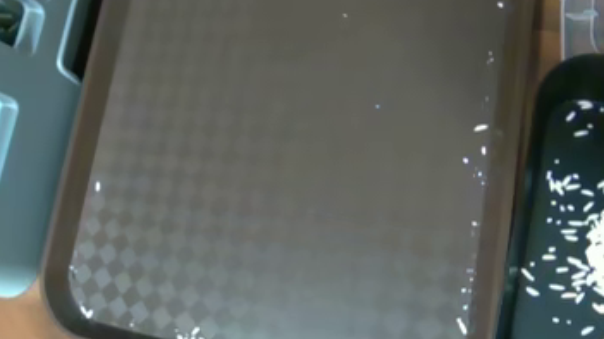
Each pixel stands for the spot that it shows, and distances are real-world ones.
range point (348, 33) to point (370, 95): 5 centimetres
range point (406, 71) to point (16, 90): 26 centimetres
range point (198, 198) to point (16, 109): 14 centimetres
